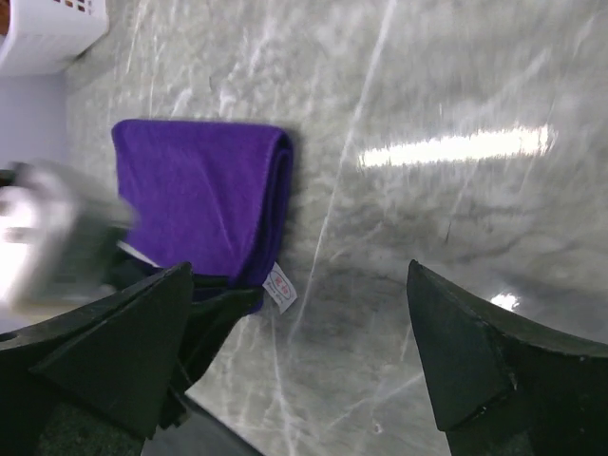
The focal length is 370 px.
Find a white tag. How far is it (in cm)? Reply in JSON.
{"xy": [277, 284], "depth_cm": 27.2}
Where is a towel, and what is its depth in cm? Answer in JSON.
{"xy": [205, 184], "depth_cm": 30.6}
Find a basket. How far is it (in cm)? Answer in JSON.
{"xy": [51, 32], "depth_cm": 45.0}
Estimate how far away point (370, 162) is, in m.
0.209
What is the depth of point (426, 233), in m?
0.188
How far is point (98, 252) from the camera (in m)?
0.144
